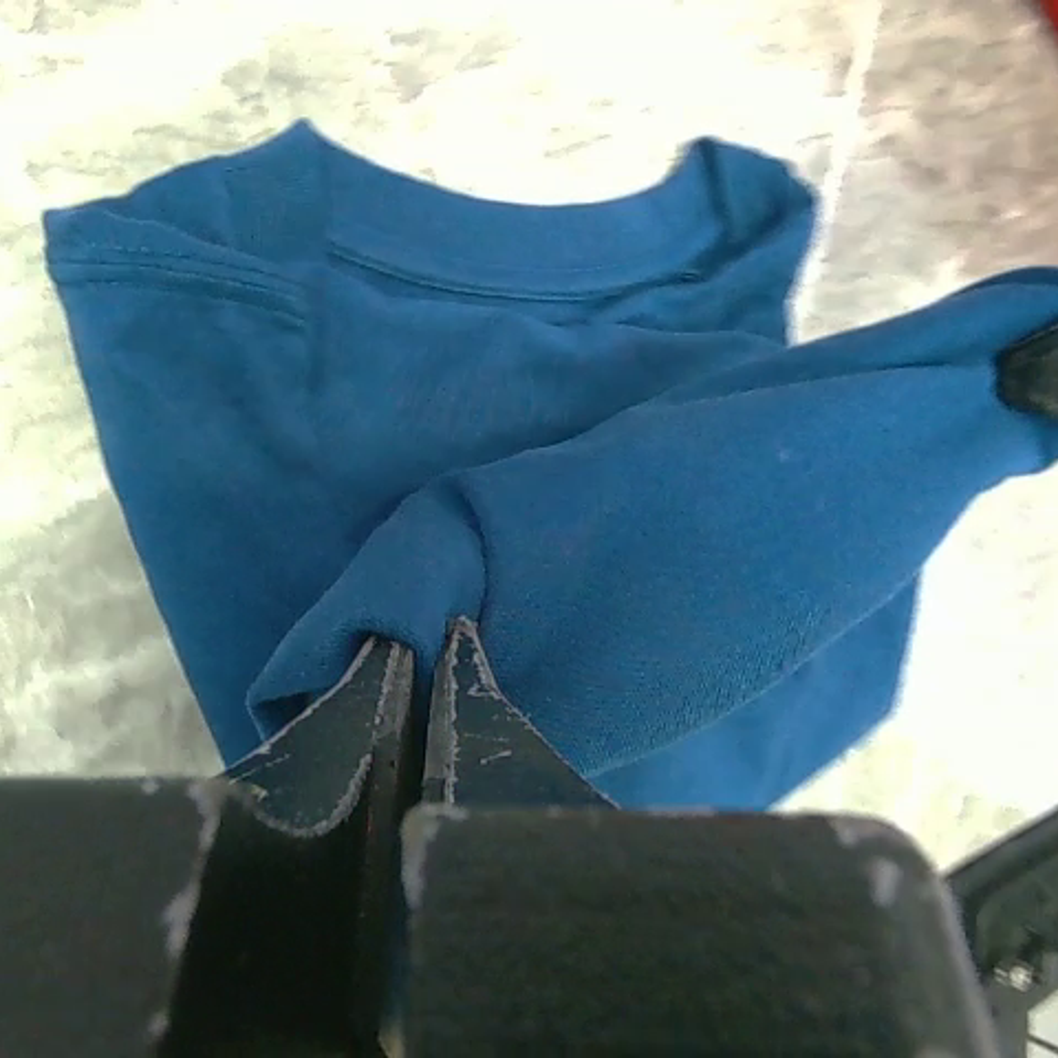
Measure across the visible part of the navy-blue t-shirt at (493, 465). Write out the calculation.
True size ≈ 19.2 cm
Edges: (103, 449), (988, 487)
Size in the image = sqrt((988 - 103)^2 + (487 - 449)^2) = 886 px
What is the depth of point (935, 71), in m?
0.329
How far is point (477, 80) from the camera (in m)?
0.231
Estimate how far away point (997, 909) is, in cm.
38.4
